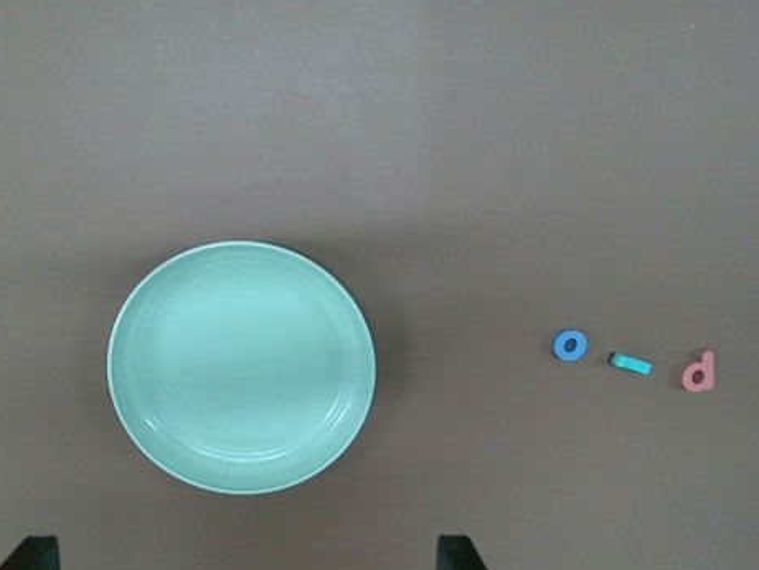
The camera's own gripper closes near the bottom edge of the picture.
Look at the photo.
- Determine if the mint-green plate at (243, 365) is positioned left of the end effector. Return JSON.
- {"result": true}
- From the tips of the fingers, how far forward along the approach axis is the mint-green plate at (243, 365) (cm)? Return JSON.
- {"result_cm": 33.2}
